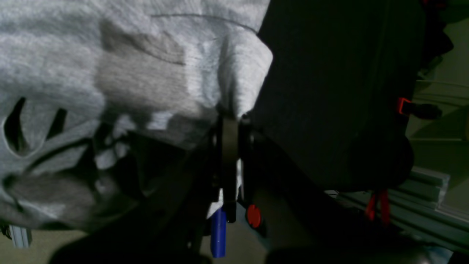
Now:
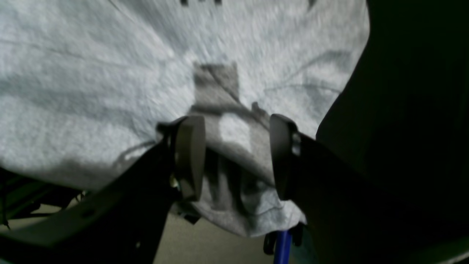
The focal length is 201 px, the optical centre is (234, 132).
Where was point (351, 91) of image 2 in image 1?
[275, 37]
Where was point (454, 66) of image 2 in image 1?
[370, 11]
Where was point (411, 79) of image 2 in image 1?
[334, 23]
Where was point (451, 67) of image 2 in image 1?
[368, 12]
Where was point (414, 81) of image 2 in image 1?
[336, 25]
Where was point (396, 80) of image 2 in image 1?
[320, 24]
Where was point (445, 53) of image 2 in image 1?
out of view
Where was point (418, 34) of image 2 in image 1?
out of view
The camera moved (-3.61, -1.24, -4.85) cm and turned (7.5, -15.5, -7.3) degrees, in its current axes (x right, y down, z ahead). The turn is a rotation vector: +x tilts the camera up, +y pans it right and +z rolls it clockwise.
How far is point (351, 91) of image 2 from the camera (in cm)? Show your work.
Match in image 1: (275, 37)
Lens distortion: small
With the camera's turn undone = (275, 37) rotated by (-7.5, 15.5, 7.3) degrees = (344, 69)
Disparity in y = 69 - 91 = -22 px
Pixels from centre = 69 - 132 = -63 px
Depth = (focal length * move down - pixels from centre * move ahead) / disparity = (201 * (-1.24) - (-63) * (-4.85)) / (-22) = (-249.24 - 305.55) / (-22) = -554.79 / (-22) = 25.2 cm
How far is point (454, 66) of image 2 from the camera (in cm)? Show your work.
Match in image 1: (370, 11)
Lens distortion: too large to triangulate
Estimated depth: about 28.5 cm
